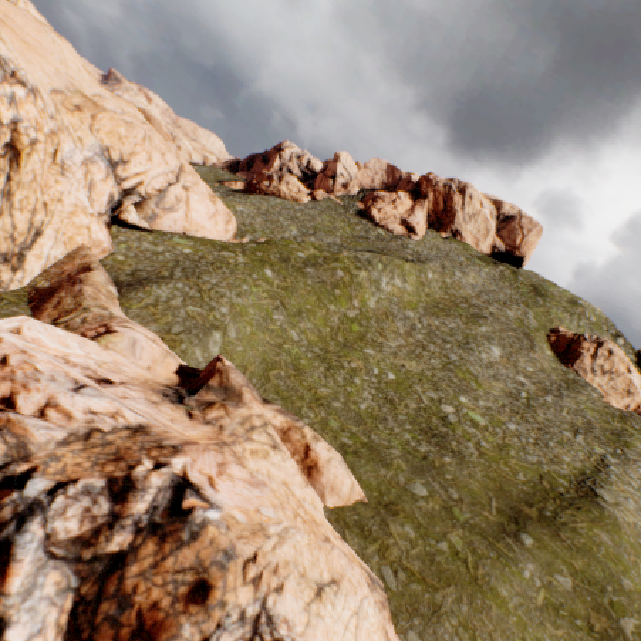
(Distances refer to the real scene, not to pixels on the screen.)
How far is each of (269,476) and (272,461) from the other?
199 cm

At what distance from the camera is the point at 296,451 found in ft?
76.9

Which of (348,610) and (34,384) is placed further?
(34,384)

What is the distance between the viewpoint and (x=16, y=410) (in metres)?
13.4

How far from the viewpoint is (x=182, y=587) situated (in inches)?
390

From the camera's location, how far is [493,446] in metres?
34.4

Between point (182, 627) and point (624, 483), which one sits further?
point (624, 483)

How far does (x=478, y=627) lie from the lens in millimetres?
17692

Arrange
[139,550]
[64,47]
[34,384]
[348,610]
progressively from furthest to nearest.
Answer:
[64,47] → [34,384] → [348,610] → [139,550]

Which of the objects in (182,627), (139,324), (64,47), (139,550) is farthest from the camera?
(64,47)

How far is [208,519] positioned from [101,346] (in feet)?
51.2

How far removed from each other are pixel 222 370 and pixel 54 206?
16.5 m

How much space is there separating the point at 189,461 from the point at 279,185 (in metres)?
73.1

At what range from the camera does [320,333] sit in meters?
40.7

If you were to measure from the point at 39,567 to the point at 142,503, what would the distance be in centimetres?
239

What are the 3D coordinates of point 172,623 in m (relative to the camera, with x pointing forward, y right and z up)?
(9.39, -3.17, -6.54)

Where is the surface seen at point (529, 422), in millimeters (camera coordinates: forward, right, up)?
(40586, 19496, -9610)

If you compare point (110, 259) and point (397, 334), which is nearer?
point (110, 259)

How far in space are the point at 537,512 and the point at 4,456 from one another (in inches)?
1120

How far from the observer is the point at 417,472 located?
2794 centimetres

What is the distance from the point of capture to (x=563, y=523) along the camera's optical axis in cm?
2663

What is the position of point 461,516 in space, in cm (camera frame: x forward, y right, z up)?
(2465, 808, -1126)

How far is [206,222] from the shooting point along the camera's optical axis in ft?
157
